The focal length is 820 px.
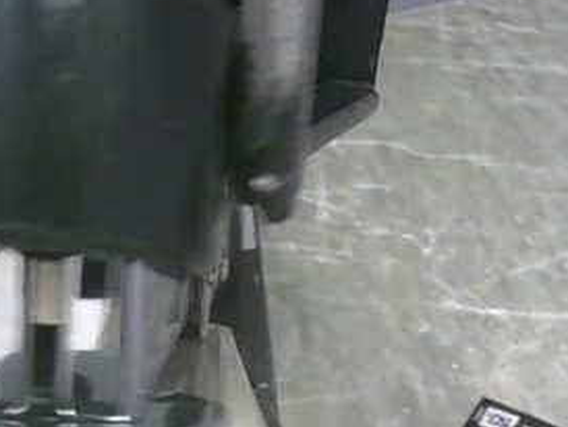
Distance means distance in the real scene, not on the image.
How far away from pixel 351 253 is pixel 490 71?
207 mm

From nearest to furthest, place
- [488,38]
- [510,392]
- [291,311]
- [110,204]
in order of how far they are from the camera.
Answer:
[110,204], [510,392], [291,311], [488,38]

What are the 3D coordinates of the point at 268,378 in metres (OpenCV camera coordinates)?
(-0.010, 0.110, 0.537)

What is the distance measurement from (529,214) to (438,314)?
104mm

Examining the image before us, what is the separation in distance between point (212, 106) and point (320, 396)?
0.474 meters

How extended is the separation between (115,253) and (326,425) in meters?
0.470

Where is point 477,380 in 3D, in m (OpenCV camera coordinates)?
(0.123, 0.106, 0.509)

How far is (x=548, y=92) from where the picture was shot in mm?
655

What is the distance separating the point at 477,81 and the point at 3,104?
2.130 feet

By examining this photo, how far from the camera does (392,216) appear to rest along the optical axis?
23.79 inches

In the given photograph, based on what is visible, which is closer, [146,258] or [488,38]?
[146,258]

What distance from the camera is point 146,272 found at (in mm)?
65

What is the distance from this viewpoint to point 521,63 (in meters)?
0.680

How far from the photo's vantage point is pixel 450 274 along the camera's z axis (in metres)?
0.564

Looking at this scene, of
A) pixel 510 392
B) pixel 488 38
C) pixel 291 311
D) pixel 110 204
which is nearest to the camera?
pixel 110 204

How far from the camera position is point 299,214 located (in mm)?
622

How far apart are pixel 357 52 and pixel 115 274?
9.3 centimetres

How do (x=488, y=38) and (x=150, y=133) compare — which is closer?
(x=150, y=133)

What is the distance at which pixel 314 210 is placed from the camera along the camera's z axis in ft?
2.041

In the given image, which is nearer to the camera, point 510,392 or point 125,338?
point 125,338

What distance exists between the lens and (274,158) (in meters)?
0.069

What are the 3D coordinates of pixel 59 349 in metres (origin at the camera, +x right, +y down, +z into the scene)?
(-0.019, 0.011, 0.066)

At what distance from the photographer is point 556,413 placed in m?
0.486
